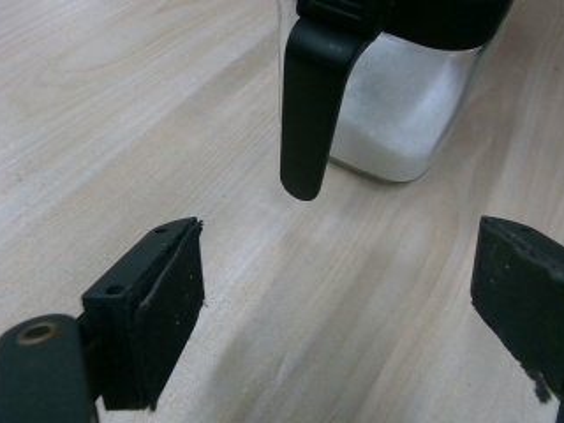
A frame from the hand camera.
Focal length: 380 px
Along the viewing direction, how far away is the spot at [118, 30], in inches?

9.0 in.

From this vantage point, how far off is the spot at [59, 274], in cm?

14.4 cm.

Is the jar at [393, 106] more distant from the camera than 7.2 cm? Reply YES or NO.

YES.

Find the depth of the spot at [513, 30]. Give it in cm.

23.5 cm.

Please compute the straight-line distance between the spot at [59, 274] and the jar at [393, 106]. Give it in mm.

135 mm.

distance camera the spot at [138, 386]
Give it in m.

0.067 m.

